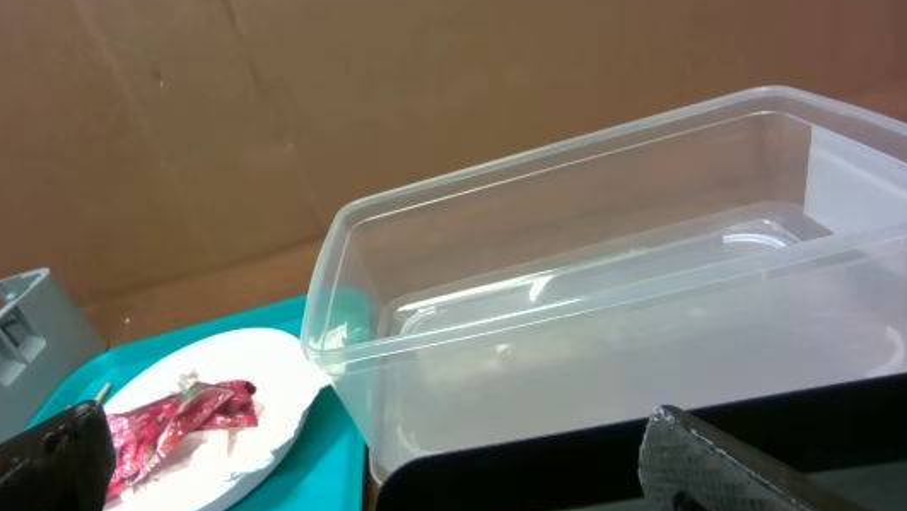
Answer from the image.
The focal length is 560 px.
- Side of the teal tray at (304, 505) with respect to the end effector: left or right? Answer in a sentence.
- To center on the teal tray at (304, 505), the arm must translate left.
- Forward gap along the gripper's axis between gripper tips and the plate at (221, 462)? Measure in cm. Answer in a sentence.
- Along the tool axis, the plate at (221, 462) sits beyond the tool tip by 19.0 centimetres.
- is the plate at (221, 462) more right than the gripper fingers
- no
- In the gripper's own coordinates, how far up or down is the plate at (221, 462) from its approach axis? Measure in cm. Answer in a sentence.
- To line the gripper up with the plate at (221, 462) in its own frame, it must move 21.4 centimetres down.
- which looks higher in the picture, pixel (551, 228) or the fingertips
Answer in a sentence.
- In the picture, pixel (551, 228) appears higher than the fingertips.
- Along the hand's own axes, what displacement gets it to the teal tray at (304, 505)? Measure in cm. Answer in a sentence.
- The gripper should go 4.1 centimetres left, 20.7 centimetres down and 15.3 centimetres forward.
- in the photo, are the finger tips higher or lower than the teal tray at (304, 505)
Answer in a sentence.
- The finger tips are higher in the photo.
